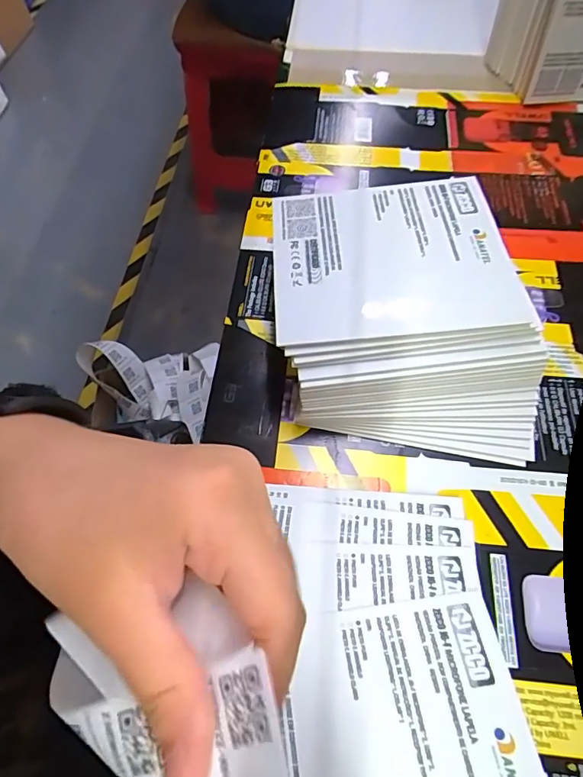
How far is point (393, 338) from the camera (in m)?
0.24
